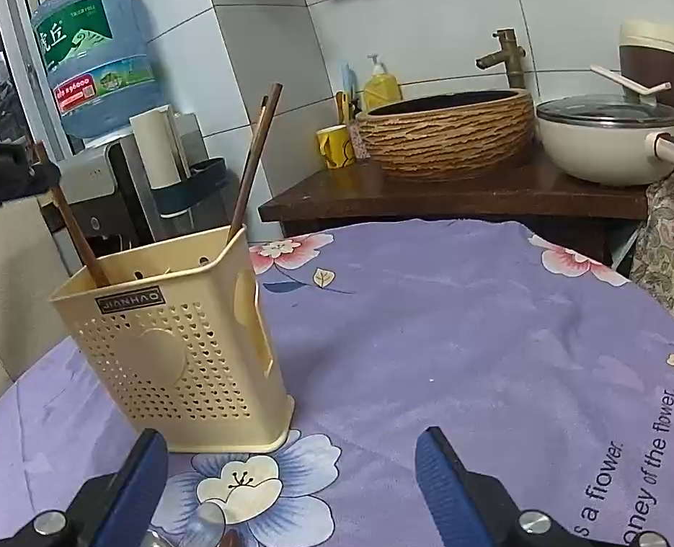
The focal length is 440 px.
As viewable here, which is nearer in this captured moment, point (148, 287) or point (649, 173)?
point (148, 287)

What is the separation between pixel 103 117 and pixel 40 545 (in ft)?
3.453

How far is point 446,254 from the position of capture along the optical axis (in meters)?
0.538

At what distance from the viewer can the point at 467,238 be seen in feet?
1.857

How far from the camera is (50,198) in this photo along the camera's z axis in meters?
1.005

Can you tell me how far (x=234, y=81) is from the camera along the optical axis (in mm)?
932

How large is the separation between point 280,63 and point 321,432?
1006mm

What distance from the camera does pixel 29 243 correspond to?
3.120 feet

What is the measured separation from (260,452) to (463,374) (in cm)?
17.0

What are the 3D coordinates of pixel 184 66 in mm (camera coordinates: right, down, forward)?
(-359, -521, 967)

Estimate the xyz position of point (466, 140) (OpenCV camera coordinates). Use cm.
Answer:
(23.8, -24.4, 76.0)

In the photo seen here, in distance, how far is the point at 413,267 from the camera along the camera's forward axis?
528mm

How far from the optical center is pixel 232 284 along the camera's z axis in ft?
0.879

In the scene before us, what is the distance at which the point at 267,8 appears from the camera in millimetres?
1004

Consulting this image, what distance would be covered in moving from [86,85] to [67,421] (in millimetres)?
786

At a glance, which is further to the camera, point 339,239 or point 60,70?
point 60,70

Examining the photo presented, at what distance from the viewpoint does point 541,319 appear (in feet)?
1.217

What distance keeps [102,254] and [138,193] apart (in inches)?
11.11

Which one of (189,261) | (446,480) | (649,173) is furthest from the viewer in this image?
(649,173)

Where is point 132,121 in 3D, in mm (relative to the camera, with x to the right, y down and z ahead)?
(-413, -327, 815)

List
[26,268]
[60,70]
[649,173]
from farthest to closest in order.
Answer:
1. [26,268]
2. [60,70]
3. [649,173]

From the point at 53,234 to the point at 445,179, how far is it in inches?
38.87

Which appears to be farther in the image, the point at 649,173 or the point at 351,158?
the point at 351,158
